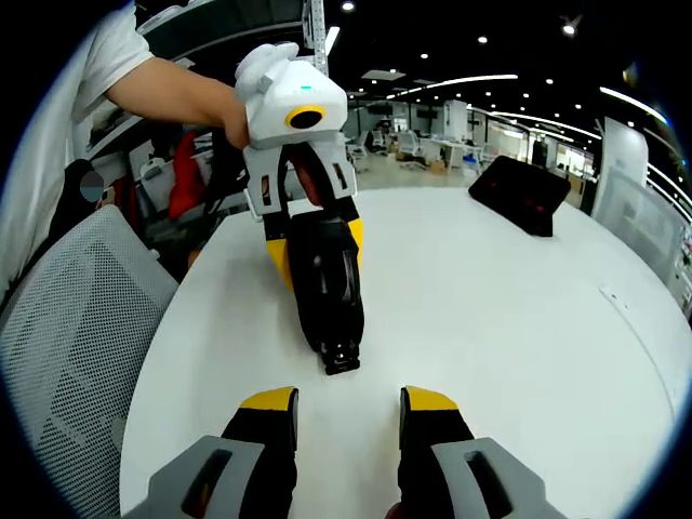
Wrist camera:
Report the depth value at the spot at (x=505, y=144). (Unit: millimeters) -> 3792 mm
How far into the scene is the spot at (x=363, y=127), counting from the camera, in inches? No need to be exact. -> 189 in
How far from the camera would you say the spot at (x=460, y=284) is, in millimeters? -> 214 mm
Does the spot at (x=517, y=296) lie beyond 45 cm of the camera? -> no
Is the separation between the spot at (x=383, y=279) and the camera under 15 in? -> yes
